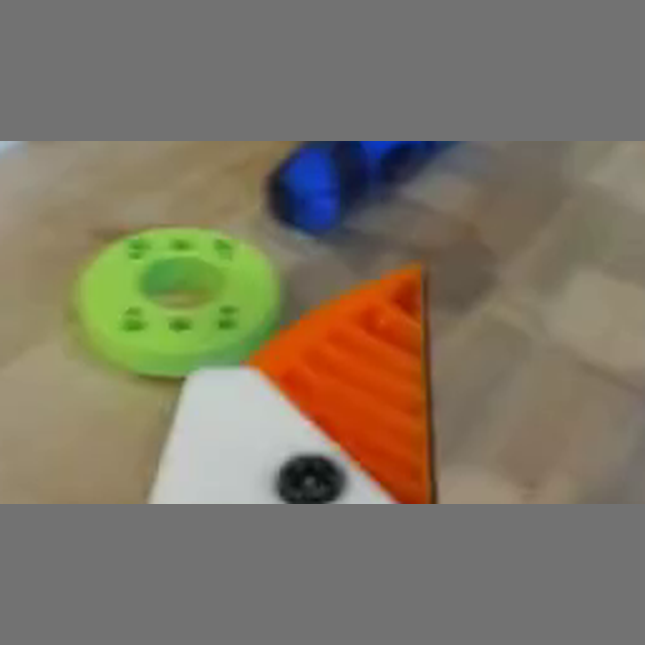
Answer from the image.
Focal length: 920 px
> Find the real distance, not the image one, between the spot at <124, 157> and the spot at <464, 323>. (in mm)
223 mm.
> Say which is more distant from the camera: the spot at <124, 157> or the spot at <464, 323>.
The spot at <124, 157>.
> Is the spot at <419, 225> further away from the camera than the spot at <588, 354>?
Yes.
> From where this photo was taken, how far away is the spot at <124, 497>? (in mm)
358 mm.
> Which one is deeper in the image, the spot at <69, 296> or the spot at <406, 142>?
The spot at <406, 142>.
